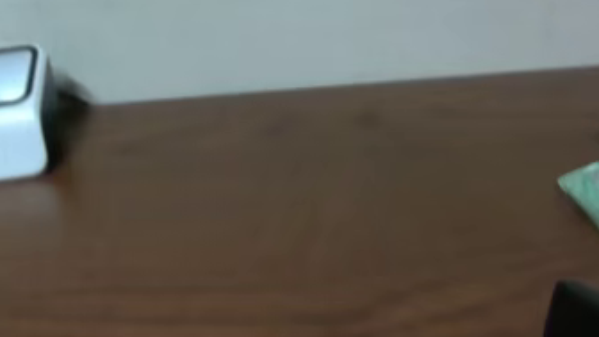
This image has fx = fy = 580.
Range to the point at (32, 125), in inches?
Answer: 18.0 inches
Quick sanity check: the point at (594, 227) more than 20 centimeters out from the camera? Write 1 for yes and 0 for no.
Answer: 1
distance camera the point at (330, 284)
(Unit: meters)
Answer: 0.369 meters
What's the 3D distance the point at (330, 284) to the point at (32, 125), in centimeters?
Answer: 27.6 centimeters
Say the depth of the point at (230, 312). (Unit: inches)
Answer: 13.7 inches
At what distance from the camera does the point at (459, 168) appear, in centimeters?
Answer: 47.9 centimeters
